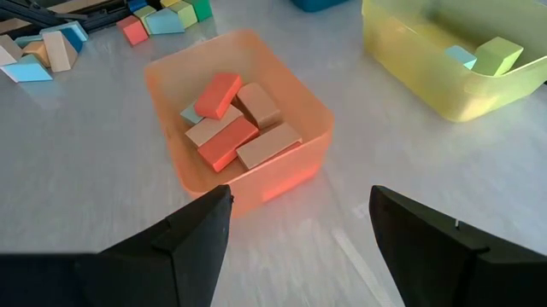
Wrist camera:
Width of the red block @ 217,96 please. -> 33mm
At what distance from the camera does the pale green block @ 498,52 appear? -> 292mm
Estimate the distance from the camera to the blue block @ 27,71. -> 413mm
